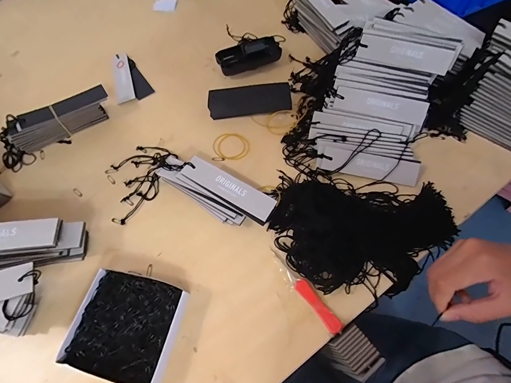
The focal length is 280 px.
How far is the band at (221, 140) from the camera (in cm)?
42.0
